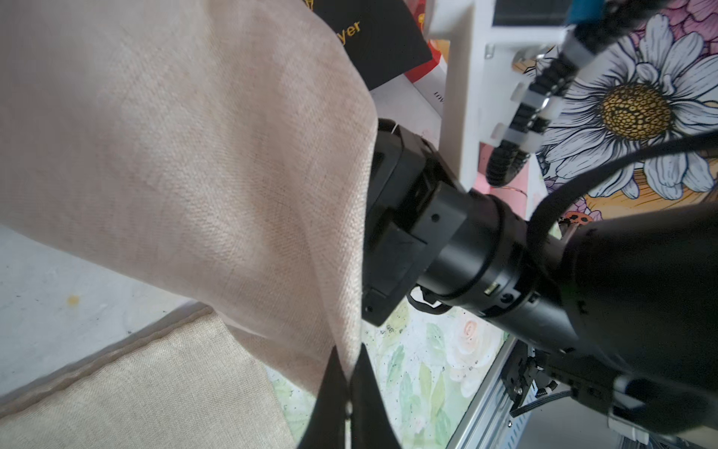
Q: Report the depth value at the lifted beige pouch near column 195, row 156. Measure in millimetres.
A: 91 millimetres
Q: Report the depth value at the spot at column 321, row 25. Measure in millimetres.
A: 93 millimetres
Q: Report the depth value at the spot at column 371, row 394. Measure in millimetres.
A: 70 millimetres
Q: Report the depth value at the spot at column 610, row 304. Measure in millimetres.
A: 93 millimetres
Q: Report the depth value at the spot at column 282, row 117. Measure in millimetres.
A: 87 millimetres
